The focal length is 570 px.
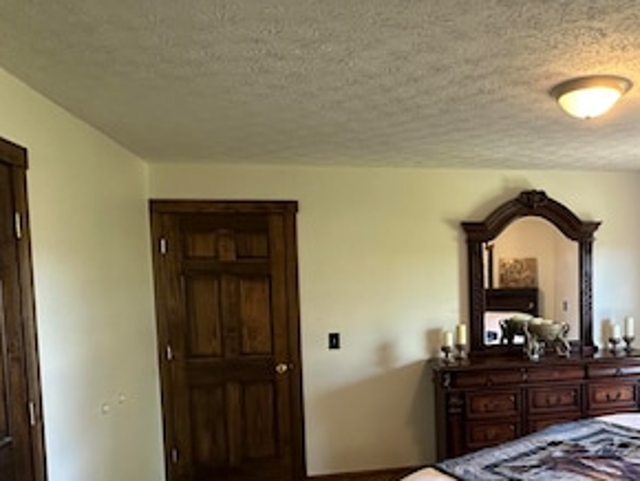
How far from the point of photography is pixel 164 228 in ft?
13.7

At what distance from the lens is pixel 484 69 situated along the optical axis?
2196 mm

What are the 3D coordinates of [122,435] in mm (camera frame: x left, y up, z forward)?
(1044, -1105, 3381)

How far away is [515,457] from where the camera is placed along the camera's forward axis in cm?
203

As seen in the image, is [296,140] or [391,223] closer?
[296,140]

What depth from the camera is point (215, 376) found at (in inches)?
163

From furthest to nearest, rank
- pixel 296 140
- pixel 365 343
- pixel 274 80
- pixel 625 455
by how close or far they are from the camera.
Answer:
pixel 365 343 > pixel 296 140 > pixel 274 80 > pixel 625 455

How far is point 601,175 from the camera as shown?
4118 millimetres

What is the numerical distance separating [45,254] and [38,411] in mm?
643

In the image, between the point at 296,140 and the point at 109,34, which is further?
the point at 296,140

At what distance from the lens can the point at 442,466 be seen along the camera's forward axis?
2.02 m

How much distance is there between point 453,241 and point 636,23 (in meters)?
2.51

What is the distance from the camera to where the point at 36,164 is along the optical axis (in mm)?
2733

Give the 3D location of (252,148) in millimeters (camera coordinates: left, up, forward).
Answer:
(346, 520, 3703)

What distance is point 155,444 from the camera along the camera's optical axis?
3912mm

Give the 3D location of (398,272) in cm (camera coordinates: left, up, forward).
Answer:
(-60, -24, 412)

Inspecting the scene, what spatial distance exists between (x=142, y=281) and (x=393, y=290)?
5.35 ft

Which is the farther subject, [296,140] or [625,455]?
[296,140]

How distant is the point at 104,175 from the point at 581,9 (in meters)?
2.62

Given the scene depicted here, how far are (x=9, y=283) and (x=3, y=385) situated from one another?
0.37 metres

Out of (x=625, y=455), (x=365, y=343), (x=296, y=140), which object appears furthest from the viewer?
(x=365, y=343)

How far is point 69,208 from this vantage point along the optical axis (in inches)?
118

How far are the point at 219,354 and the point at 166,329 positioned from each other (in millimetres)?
373
